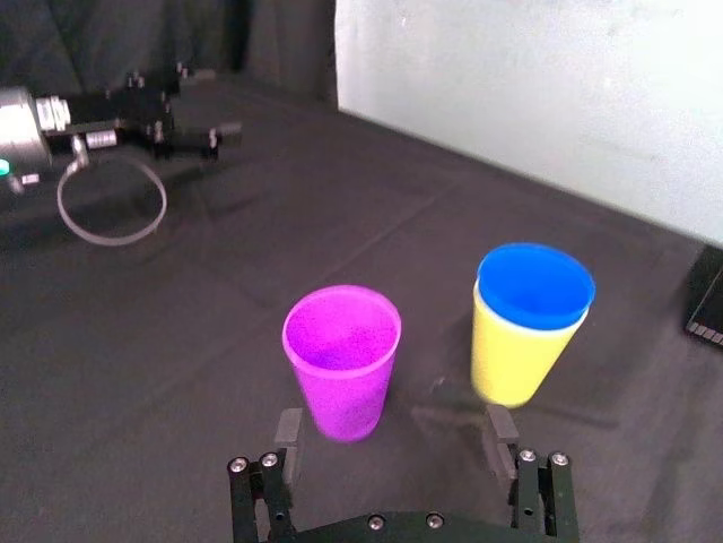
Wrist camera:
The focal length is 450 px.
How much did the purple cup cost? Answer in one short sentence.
I can't tell the cup's price from this photo.
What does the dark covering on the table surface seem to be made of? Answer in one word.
Fabric
The purple cup at pixel (342, 360) from the point at (116, 255), distance? Roughly is fine.
11 inches
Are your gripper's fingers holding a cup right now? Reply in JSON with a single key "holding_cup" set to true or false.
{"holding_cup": false}
